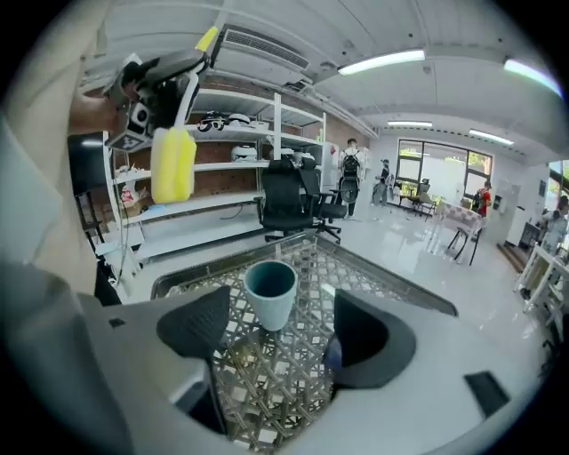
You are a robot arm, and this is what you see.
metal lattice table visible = yes
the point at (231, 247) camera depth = 1.67 m
